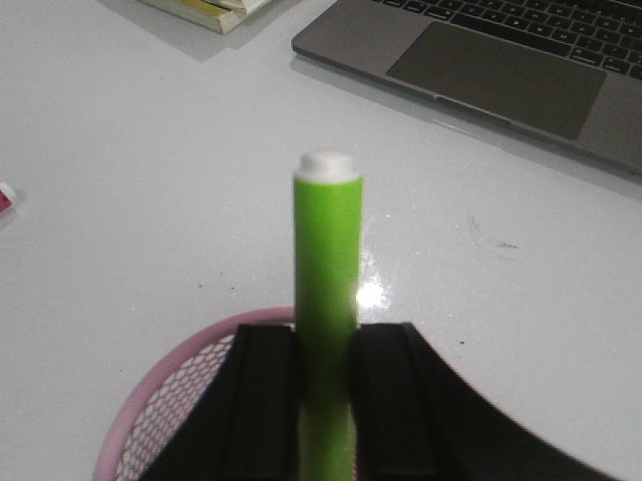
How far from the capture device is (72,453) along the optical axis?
216 mm

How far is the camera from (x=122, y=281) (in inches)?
10.58

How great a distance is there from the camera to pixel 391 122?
345 millimetres

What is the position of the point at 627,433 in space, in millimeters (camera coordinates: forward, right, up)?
(219, 136, -90)

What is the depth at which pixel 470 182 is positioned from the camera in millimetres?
310

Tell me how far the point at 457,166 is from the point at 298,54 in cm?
16.4

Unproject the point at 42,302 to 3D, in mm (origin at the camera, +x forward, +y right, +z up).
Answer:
(261, -144, -38)

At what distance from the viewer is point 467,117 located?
0.346m

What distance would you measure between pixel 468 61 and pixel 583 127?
0.096 metres

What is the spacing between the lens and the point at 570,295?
0.261 metres

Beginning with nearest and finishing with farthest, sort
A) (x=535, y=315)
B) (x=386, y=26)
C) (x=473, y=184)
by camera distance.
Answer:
(x=535, y=315) < (x=473, y=184) < (x=386, y=26)

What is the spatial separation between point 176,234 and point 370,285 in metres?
0.116

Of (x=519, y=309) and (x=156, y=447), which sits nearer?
(x=156, y=447)

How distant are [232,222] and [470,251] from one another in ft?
0.454

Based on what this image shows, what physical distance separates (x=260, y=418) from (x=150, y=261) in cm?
21.1

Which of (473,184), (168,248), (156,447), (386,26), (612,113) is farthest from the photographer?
(386,26)

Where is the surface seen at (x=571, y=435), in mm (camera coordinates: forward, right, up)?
(218, 111, -91)

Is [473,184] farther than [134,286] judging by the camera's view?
Yes

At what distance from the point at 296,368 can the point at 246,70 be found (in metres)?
0.321

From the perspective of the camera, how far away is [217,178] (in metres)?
0.314

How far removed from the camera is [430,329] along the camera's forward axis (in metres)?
0.250

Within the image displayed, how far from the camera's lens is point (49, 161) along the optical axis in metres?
0.325

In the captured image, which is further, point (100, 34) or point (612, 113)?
point (100, 34)
